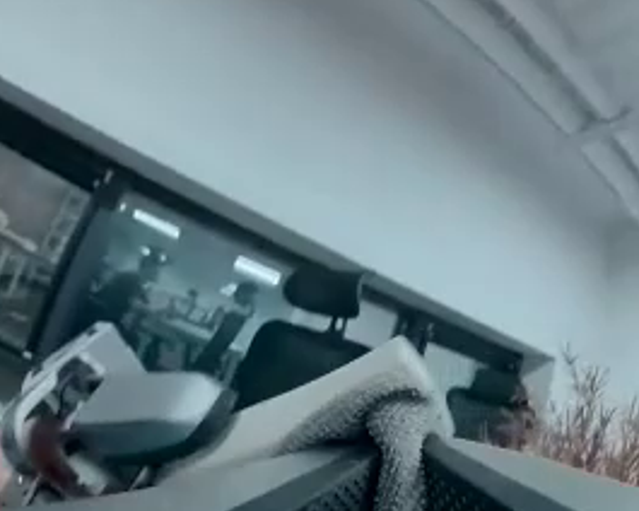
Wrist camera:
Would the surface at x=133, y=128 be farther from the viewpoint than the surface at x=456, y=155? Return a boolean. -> False
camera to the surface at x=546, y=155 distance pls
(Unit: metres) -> About 2.52 m
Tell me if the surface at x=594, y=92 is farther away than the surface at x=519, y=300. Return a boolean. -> False
